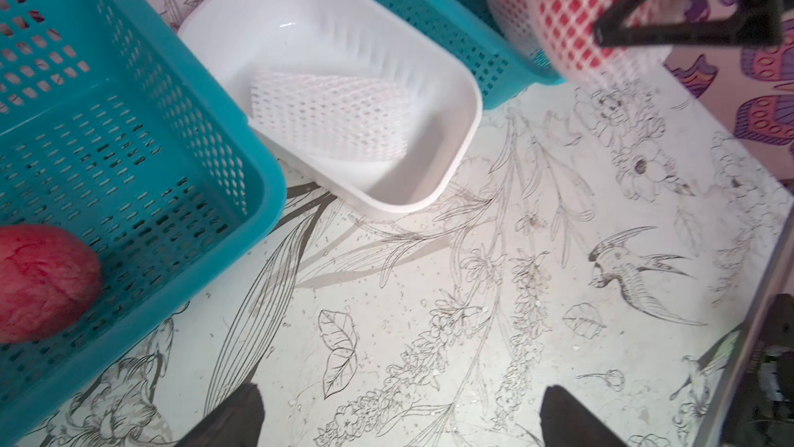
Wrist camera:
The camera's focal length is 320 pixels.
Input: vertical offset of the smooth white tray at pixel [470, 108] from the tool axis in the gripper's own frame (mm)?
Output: 44mm up
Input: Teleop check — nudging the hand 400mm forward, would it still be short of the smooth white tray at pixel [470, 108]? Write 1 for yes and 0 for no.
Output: 0
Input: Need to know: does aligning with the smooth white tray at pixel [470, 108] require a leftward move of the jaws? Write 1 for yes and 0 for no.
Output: 0
